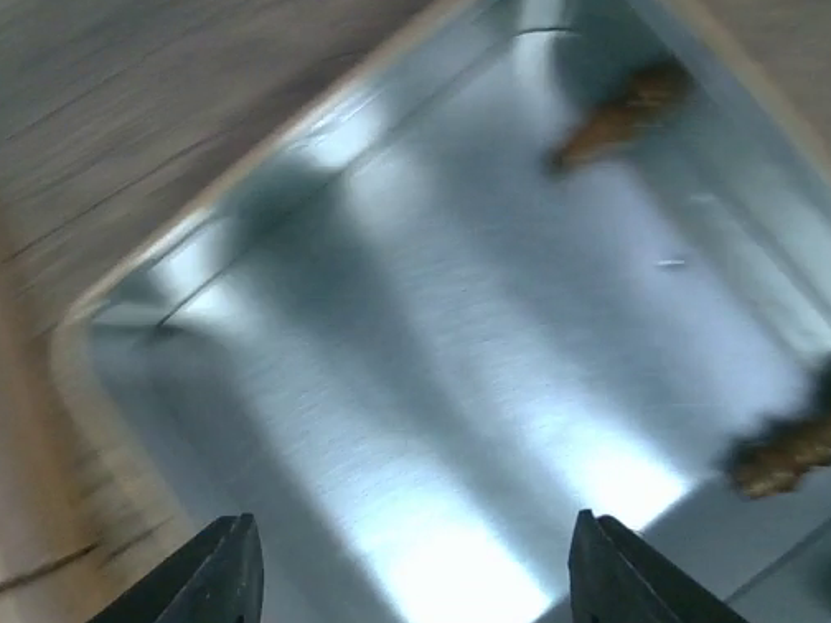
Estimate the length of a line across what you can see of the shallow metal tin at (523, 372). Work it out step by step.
Physical size ≈ 18.1 cm
Edge pixels: (311, 110), (677, 563)
Size in pixels = √((677 − 311)² + (563 − 110)²) = 582 px
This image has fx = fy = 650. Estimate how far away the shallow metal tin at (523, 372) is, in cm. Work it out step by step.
Depth = focal length × physical size / size in pixels = 650 × 18.1 / 582 = 20.2 cm
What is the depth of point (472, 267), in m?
0.215
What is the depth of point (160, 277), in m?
0.210
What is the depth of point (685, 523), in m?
0.203
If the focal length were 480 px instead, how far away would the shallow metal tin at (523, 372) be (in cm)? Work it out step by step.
Depth = focal length × physical size / size in pixels = 480 × 18.1 / 582 = 14.9 cm
